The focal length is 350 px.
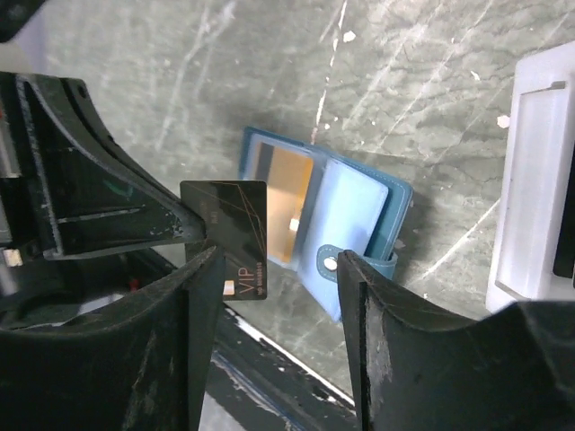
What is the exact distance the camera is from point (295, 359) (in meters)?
0.309

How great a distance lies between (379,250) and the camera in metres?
0.207

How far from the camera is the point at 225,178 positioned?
0.328m

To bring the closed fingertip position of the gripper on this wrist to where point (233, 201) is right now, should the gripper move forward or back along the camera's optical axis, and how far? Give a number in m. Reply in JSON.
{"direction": "forward", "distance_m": 0.074}

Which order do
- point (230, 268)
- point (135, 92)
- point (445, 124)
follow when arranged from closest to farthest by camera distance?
point (445, 124) → point (230, 268) → point (135, 92)

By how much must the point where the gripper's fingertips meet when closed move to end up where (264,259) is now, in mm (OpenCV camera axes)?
(-16, 14, 83)

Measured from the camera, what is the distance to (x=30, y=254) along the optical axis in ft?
0.614

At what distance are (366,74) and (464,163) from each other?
86 mm

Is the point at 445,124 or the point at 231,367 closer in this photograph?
the point at 445,124

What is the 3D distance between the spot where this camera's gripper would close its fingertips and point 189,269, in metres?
0.045

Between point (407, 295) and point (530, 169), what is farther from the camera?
point (530, 169)

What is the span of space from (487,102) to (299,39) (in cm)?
13.8

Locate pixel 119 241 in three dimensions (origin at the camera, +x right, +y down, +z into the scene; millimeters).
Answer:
(-105, 17, 211)

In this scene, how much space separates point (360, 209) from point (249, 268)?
0.268ft

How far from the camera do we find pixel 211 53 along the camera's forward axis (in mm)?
314

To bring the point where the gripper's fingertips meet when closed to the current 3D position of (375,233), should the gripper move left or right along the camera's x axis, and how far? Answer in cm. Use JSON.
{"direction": "right", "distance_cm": 5.1}

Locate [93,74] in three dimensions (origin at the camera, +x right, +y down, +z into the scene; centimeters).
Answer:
(-25.5, -17.7, 44.6)

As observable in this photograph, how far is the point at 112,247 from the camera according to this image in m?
0.208

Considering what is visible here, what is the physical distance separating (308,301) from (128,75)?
322 millimetres

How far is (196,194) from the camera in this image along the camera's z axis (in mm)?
220

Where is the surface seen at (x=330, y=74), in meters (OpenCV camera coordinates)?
(0.025, -0.097, 0.247)

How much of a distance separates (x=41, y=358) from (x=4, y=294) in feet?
1.223

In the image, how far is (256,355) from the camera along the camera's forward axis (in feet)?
1.106

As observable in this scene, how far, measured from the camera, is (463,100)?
19.9cm

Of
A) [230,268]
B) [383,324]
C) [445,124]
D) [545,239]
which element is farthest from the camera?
[230,268]

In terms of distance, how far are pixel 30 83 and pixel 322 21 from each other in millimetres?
180
